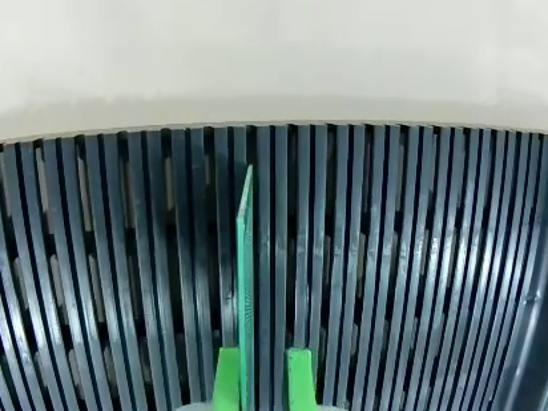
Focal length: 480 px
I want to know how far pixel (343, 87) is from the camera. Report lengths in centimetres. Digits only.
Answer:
20.3
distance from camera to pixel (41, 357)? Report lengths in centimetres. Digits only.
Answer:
17.9
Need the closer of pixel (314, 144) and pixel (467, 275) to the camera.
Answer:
pixel (314, 144)
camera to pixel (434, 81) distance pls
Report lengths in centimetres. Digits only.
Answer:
21.2
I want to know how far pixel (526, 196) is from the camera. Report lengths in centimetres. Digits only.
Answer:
21.4
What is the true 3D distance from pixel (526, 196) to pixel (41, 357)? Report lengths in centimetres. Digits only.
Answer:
23.7
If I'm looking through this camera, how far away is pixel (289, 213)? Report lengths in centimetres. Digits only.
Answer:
19.3
